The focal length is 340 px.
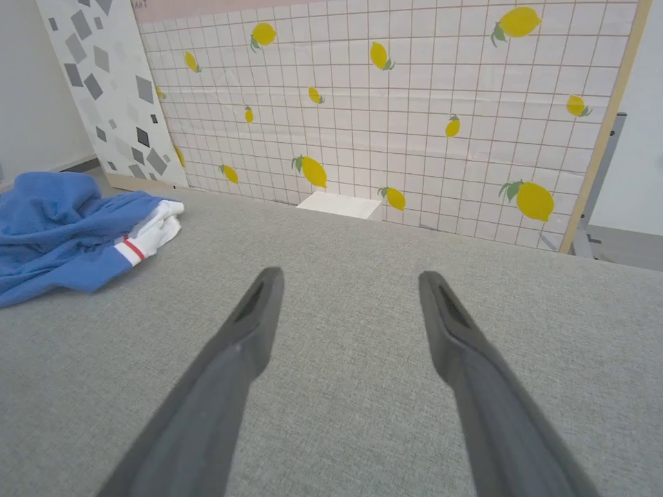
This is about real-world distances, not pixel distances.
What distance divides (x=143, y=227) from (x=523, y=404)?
1.405ft

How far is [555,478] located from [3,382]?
35.2 cm

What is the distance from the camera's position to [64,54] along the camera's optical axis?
126.0 centimetres

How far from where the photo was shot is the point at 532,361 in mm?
222

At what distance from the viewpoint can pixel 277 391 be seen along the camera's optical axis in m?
0.22

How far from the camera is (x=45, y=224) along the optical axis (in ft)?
1.14

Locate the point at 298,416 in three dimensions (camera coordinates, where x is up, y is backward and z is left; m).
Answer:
(-0.101, -0.204, 0.020)

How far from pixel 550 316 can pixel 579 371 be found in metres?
0.05

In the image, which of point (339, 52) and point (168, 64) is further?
point (168, 64)

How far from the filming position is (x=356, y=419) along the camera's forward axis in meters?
0.20

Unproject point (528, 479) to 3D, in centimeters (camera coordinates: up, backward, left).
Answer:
(-3.7, -5.3, -3.2)

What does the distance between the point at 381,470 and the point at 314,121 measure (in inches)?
35.30

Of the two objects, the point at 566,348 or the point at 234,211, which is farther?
the point at 234,211

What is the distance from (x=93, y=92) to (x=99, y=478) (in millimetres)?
1553

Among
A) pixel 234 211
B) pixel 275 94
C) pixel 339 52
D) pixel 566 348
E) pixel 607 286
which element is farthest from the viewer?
pixel 275 94

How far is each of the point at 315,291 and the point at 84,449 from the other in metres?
0.19

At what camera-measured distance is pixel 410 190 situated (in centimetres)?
91.2

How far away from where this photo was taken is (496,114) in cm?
72.4

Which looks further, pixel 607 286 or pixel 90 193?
pixel 90 193

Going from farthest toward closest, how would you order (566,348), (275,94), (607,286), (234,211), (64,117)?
(64,117) → (275,94) → (234,211) → (607,286) → (566,348)

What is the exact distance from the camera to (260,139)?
1055mm

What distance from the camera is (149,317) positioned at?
0.29 m

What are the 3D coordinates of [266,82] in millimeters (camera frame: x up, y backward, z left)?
(462, -940, 178)
